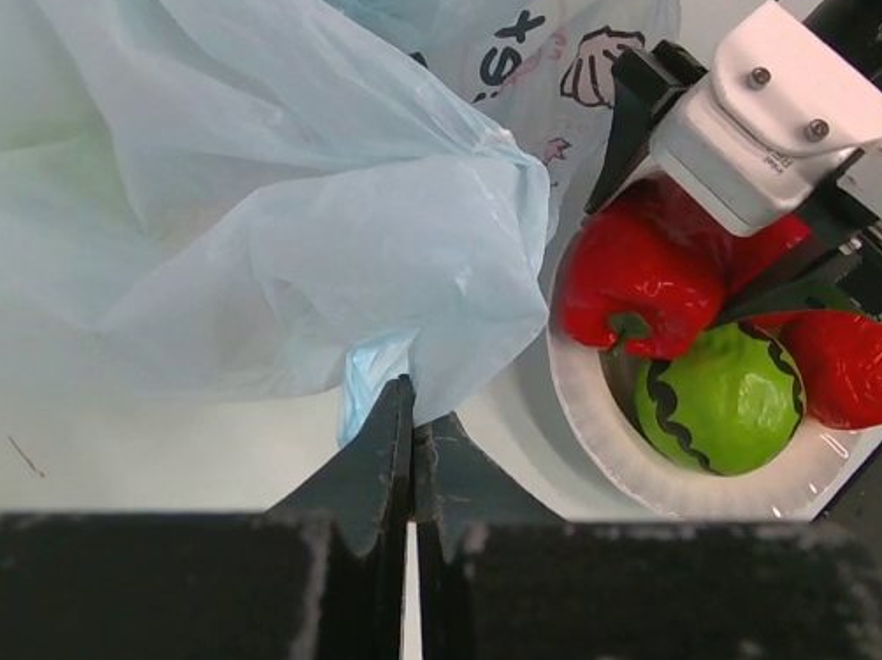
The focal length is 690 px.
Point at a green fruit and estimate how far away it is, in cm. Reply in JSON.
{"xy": [721, 408], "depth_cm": 32.4}
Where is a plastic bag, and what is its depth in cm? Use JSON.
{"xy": [354, 223], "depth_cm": 14.9}
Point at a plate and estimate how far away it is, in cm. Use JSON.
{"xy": [592, 381], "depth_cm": 36.2}
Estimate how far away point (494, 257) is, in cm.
13.1
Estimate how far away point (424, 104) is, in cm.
15.4
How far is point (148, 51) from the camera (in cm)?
20.6
